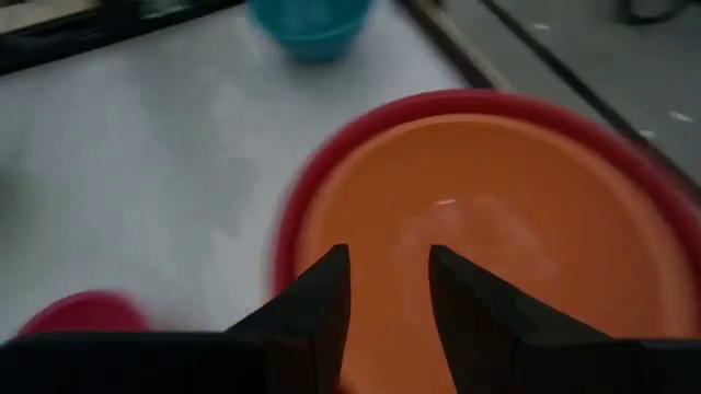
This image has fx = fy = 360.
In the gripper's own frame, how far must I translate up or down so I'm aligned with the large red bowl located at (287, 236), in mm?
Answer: Down by 53 mm
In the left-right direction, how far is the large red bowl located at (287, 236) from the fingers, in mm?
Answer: Left by 55 mm
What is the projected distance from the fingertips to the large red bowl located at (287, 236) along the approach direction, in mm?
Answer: 120 mm
